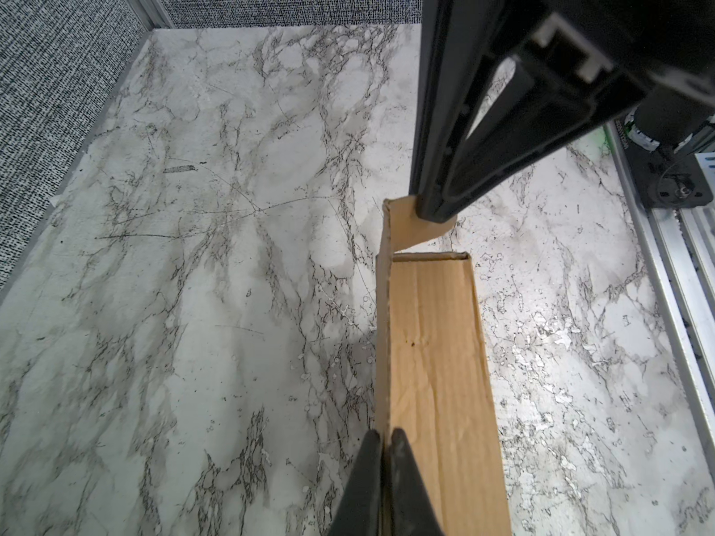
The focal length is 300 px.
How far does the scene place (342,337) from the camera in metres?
0.294

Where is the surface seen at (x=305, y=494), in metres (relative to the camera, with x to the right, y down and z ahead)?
(-0.041, 0.174, 0.246)

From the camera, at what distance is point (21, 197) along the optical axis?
0.403 m

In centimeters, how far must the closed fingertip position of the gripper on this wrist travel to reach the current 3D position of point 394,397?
2.3

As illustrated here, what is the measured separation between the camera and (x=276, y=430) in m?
0.268

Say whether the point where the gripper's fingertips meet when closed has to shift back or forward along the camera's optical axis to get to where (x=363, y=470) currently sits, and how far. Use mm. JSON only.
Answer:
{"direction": "back", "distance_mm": 21}

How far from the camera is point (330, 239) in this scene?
1.112 ft

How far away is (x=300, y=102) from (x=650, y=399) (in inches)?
19.81

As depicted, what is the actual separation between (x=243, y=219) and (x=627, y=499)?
43.5 centimetres

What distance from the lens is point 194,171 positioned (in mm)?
401

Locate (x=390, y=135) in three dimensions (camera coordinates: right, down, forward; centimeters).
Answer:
(4.5, -16.1, 39.1)

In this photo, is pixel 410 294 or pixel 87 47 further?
pixel 87 47

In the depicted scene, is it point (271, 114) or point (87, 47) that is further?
point (87, 47)

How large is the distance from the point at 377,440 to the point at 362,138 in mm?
371

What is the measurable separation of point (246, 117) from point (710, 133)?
23.28 inches

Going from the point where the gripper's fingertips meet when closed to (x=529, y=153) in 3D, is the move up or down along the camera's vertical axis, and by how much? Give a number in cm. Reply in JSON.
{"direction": "up", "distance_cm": 8.6}

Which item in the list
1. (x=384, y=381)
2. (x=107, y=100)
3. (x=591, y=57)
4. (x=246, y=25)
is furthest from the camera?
(x=246, y=25)

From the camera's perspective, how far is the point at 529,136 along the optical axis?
0.092 m

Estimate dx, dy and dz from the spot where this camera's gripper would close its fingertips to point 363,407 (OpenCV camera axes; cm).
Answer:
(-0.1, 6.4, 17.2)

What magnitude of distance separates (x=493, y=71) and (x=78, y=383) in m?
0.408

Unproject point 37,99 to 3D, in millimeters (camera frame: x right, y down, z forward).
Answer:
(-406, -201, 420)

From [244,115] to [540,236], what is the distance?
0.408 meters

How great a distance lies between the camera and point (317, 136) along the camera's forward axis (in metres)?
0.403

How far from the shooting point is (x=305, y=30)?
497 mm

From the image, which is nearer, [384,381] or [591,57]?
[591,57]

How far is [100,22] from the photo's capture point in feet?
1.628

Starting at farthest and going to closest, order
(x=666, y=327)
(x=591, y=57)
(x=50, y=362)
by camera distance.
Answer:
(x=50, y=362), (x=666, y=327), (x=591, y=57)
